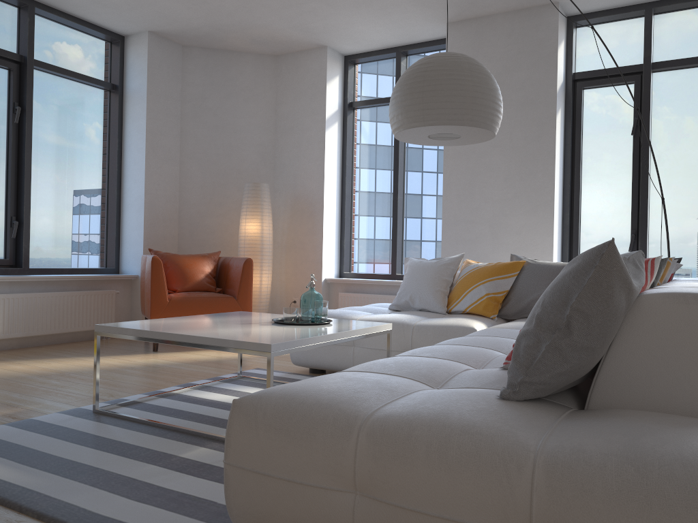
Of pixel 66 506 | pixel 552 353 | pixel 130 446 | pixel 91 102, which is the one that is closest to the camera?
pixel 552 353

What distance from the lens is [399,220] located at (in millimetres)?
6215

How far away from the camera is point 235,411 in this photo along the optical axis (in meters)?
1.63

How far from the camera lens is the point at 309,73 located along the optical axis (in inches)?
250

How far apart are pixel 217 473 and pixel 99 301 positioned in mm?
3866

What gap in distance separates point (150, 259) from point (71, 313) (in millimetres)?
1000

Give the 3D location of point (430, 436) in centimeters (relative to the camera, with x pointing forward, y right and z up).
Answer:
(136, 18, -40)

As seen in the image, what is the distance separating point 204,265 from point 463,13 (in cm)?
324

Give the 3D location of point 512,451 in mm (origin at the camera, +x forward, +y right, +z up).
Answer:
(1272, 343, -401)

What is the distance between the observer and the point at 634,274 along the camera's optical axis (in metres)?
1.67

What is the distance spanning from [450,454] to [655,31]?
5.06 metres

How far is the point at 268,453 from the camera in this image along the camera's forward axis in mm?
1549

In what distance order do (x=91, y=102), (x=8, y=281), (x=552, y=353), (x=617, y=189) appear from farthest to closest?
(x=91, y=102) → (x=617, y=189) → (x=8, y=281) → (x=552, y=353)

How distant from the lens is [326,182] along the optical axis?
6.26 metres

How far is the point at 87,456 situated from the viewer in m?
2.32

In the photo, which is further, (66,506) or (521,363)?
(66,506)

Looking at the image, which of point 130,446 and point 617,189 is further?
point 617,189

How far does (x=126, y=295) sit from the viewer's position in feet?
19.5

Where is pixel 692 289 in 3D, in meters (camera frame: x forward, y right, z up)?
(1.67, 0.95, -0.08)

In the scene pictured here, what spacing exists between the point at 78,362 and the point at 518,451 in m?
3.92

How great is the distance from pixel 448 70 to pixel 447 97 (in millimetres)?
146

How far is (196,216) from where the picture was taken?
636 cm

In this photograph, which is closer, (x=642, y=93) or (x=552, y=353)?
(x=552, y=353)
